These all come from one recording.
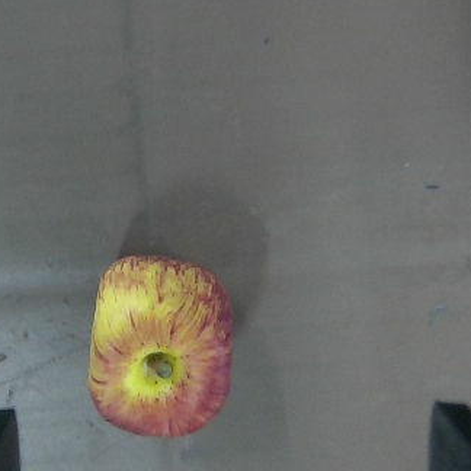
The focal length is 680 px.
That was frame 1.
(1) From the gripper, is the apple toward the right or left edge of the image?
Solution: left
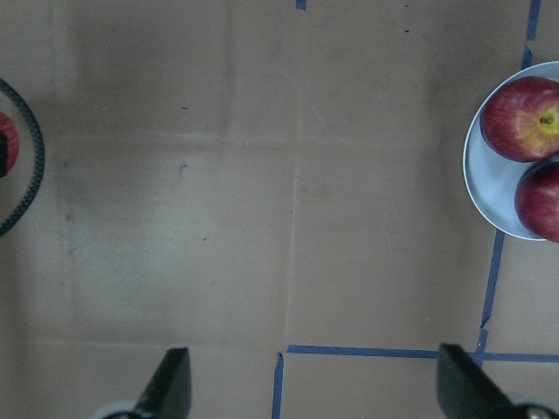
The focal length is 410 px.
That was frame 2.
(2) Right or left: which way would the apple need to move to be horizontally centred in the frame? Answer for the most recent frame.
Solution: left
